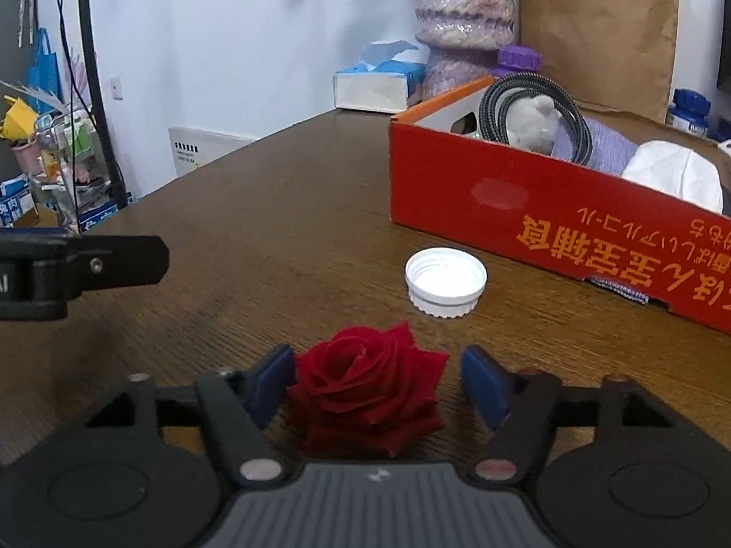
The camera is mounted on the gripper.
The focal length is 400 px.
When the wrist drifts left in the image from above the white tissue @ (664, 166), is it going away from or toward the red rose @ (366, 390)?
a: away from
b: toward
b
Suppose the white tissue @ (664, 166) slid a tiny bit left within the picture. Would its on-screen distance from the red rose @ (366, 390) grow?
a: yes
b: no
b
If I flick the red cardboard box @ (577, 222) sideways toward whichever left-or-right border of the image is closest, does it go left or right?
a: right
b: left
a
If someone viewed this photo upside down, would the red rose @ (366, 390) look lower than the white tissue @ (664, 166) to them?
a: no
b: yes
a
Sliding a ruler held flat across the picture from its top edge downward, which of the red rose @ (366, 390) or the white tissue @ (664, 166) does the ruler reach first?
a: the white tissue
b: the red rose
a
